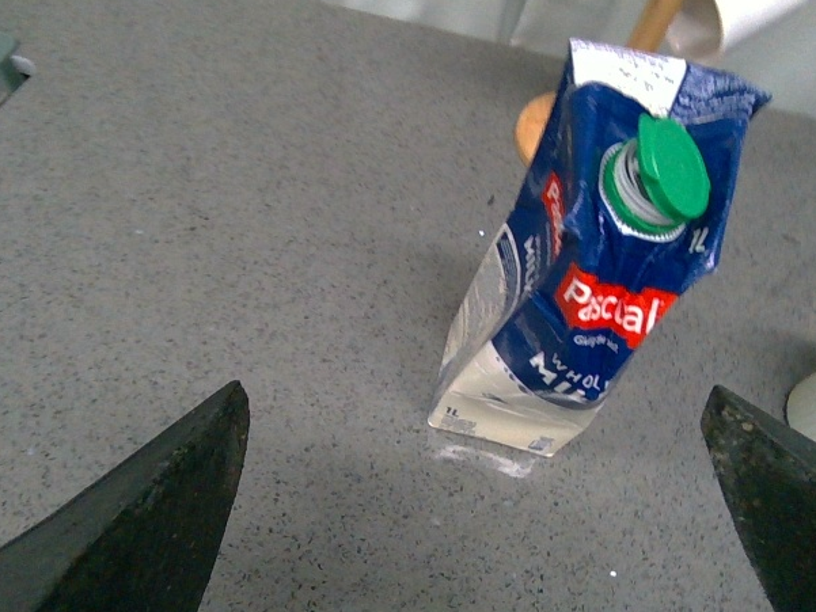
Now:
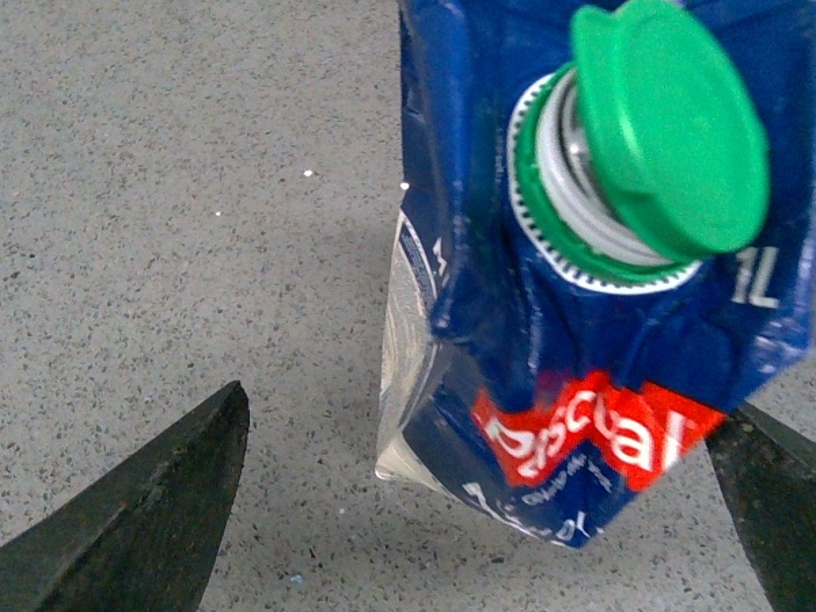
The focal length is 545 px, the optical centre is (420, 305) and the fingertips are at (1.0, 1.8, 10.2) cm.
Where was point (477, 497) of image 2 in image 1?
[538, 365]
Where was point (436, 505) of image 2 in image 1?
[468, 453]
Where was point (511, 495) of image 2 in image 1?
[567, 337]
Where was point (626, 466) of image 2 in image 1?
[627, 332]
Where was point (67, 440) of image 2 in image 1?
[210, 347]
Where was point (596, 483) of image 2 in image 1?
[610, 351]
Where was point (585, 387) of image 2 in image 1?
[614, 293]
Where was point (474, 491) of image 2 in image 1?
[537, 361]
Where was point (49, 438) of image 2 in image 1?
[198, 342]
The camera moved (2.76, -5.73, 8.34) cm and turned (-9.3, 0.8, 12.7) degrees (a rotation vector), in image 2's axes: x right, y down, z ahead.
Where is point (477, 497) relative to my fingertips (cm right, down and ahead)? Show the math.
In image 1: (538, 365)
Lens distortion: small
Without the rotation = (538, 365) rotated by (9.3, -0.8, -12.7) degrees = (531, 250)
Shift in y = 250 − 497 = -247 px
Pixels from centre = 250 − 305 = -55 px
Depth = (focal length × move down − pixels from centre × move ahead) ÷ shift = (545 × (-5.73) − (-55) × 8.34) ÷ (-247) = (-3122.85 − (-458.7)) ÷ (-247) = -2664.15 ÷ (-247) = 10.8 cm
Right of the camera = (x − centre x) × depth ÷ focal length = (477 − 420) × 10.8 ÷ 545 = 1.1 cm
Down from the camera = (y − centre y) × depth ÷ focal length = (497 − 305) × 10.8 ÷ 545 = 3.8 cm
From the fingertips = (right, down, depth) − fingertips = (1.1, 3.8, 10.8) − (1.0, 1.8, 10.2) = (0.1, 2.0, 0.6) cm
Between the fingers? no
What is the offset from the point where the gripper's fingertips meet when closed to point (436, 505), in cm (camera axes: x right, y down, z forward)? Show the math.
In image 1: (468, 453)
Lens distortion: small
Without the rotation = (468, 453) rotated by (9.3, -0.8, -12.7) degrees = (480, 349)
Shift in y = 349 − 505 = -156 px
Pixels from centre = 349 − 305 = 44 px
Depth = (focal length × move down − pixels from centre × move ahead) ÷ shift = (545 × (-5.73) − 44 × 8.34) ÷ (-156) = (-3122.85 − 366.96) ÷ (-156) = -3489.81 ÷ (-156) = 22.4 cm
Right of the camera = (x − centre x) × depth ÷ focal length = (436 − 420) × 22.4 ÷ 545 = 0.7 cm
Down from the camera = (y − centre y) × depth ÷ focal length = (505 − 305) × 22.4 ÷ 545 = 8.2 cm
From the fingertips = (right, down, depth) − fingertips = (0.7, 8.2, 22.4) − (1.0, 1.8, 10.2) = (-0.3, 6.4, 12.2) cm
Between the fingers? no
